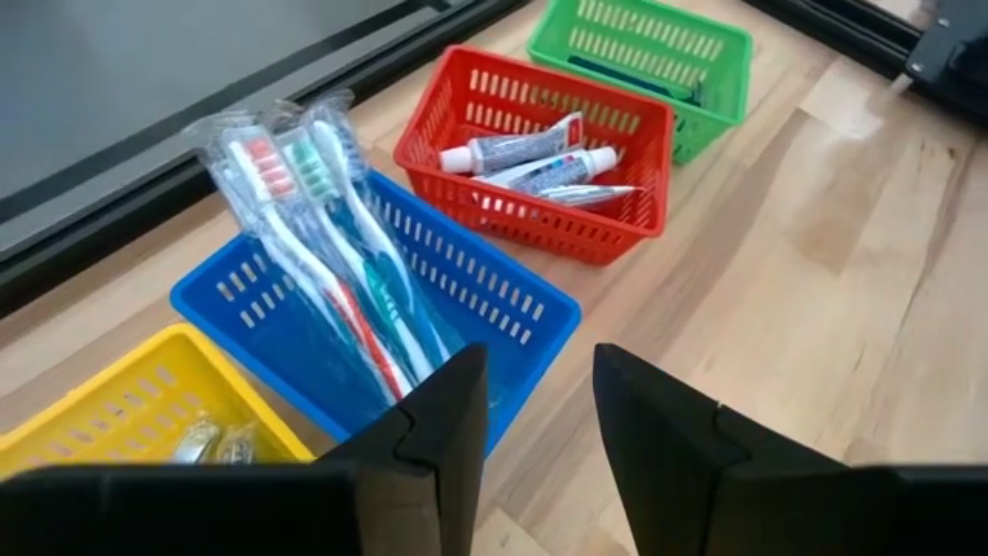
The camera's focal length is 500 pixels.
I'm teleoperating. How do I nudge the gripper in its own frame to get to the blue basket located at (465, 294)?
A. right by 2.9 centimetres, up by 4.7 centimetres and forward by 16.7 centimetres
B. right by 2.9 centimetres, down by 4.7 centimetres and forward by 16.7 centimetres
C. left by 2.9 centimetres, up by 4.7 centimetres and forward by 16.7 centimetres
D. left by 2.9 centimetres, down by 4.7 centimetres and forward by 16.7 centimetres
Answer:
D. left by 2.9 centimetres, down by 4.7 centimetres and forward by 16.7 centimetres
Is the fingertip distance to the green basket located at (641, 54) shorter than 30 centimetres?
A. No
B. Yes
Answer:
A. No
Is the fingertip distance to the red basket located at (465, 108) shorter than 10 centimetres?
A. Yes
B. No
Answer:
B. No
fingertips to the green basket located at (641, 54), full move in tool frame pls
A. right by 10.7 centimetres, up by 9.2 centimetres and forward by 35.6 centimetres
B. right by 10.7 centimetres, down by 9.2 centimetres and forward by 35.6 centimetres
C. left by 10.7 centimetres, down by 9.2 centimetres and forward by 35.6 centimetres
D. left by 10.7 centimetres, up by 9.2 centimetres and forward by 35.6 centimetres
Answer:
A. right by 10.7 centimetres, up by 9.2 centimetres and forward by 35.6 centimetres
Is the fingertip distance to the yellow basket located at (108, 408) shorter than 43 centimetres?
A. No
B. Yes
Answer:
B. Yes
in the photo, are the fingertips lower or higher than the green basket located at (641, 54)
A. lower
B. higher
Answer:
A. lower
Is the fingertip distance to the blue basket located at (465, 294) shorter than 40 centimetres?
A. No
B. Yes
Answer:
B. Yes
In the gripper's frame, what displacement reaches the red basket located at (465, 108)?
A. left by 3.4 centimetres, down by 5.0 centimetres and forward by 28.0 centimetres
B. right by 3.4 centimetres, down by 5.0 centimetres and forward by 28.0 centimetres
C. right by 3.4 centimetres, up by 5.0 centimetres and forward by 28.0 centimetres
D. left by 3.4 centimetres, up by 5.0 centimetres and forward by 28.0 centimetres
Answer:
D. left by 3.4 centimetres, up by 5.0 centimetres and forward by 28.0 centimetres
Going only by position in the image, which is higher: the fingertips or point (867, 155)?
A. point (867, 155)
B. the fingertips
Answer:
A. point (867, 155)
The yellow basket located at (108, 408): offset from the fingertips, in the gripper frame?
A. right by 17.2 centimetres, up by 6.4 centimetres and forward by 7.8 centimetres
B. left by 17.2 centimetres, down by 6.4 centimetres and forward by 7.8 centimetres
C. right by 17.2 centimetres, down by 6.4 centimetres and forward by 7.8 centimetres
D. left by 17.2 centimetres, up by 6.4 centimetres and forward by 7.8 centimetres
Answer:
B. left by 17.2 centimetres, down by 6.4 centimetres and forward by 7.8 centimetres
